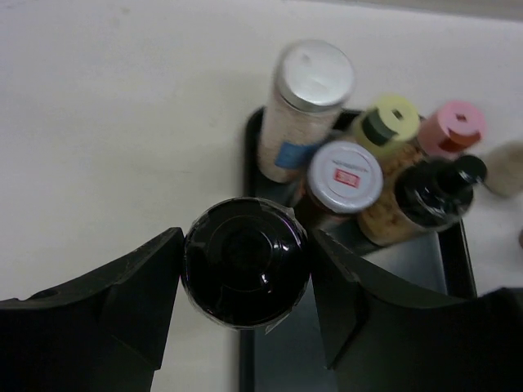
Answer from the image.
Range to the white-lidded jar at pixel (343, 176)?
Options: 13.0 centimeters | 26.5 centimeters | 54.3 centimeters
26.5 centimeters
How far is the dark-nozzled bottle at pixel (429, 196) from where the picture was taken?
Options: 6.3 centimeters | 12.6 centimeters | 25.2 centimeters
25.2 centimeters
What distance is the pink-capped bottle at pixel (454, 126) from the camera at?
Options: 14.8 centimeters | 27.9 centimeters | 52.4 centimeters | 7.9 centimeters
27.9 centimeters
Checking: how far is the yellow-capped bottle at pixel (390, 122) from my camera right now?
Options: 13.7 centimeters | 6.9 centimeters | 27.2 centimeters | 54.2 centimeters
27.2 centimeters
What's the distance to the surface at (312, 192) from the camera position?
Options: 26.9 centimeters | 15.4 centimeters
26.9 centimeters
